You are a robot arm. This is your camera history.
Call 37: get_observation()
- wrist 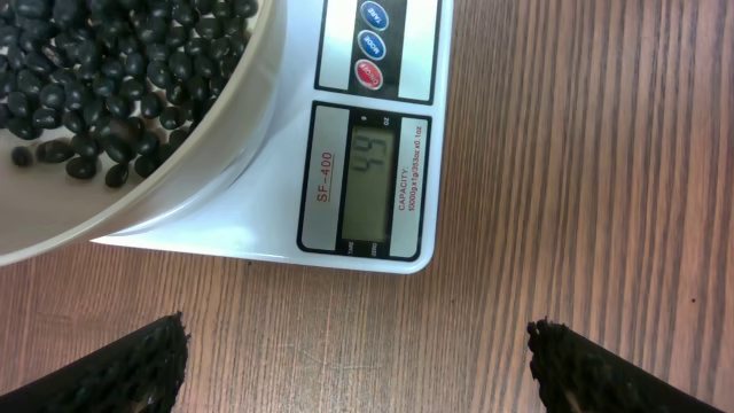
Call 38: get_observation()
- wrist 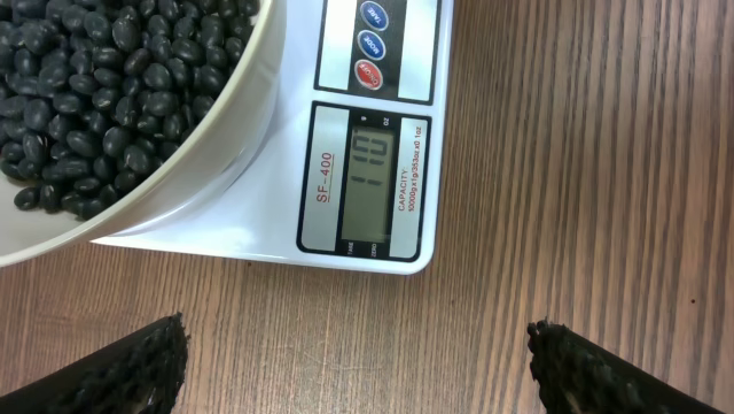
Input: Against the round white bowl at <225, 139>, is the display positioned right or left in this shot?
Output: Right.
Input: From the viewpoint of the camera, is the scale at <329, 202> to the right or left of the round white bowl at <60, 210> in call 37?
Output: Right.
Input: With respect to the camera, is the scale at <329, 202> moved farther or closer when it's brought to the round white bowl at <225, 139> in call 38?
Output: Closer.
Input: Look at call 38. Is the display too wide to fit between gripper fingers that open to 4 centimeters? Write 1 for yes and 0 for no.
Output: 0
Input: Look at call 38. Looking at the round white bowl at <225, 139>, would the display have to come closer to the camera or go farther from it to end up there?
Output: Closer.
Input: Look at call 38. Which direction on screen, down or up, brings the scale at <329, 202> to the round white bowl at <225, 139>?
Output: Up.
